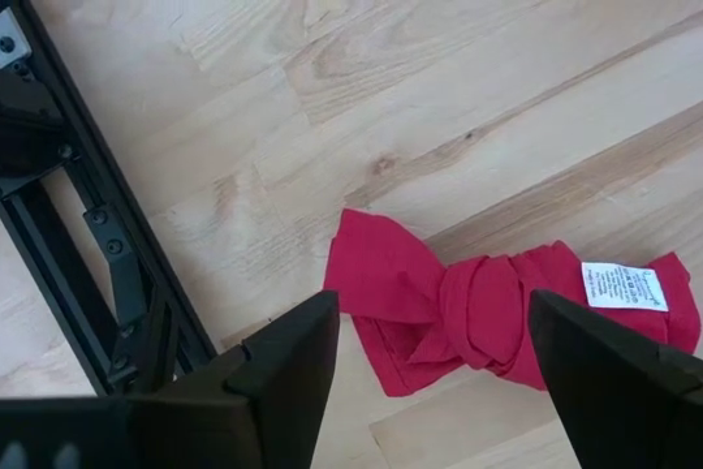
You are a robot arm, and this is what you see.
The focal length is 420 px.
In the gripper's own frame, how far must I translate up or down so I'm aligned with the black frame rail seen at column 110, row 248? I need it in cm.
Down by 3.7 cm.
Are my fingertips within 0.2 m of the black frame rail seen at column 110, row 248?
No.
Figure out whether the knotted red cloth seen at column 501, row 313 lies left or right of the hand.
Right.
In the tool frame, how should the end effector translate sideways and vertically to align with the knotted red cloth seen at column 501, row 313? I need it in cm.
Right by 4.3 cm, down by 5.6 cm.
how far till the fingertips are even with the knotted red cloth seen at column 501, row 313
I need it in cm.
Roughly 9.7 cm.
